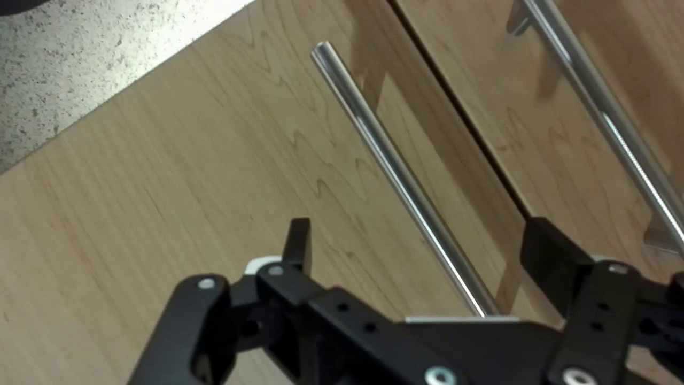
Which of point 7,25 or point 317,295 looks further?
point 7,25

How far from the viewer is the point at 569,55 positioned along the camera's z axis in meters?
0.17

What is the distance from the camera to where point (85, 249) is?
0.730ft

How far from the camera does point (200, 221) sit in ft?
0.71

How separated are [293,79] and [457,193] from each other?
0.11 metres

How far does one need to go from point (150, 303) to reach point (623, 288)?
0.727 feet

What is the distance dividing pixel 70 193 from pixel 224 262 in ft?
0.32

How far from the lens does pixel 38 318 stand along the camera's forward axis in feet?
0.74

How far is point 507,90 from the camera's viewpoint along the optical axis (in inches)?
7.93

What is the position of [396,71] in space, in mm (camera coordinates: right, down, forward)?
(27, -64, 205)

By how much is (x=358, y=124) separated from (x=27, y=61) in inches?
22.45

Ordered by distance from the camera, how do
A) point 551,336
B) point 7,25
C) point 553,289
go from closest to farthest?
point 551,336, point 553,289, point 7,25

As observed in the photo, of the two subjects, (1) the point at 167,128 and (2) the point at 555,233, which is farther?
(1) the point at 167,128

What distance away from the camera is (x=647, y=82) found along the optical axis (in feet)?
0.63

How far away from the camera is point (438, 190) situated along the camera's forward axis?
0.21 meters

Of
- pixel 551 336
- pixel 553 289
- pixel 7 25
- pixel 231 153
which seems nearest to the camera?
pixel 551 336

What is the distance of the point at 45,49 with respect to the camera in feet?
1.73

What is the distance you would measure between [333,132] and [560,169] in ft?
0.39

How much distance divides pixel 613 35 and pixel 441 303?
0.16m

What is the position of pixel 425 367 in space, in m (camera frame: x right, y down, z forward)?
(0.015, 0.032, 0.072)

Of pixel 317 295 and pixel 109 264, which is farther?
pixel 109 264

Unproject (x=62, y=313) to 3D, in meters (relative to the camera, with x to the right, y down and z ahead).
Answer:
(-0.162, 0.069, 0.226)

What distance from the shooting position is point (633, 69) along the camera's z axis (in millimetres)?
193
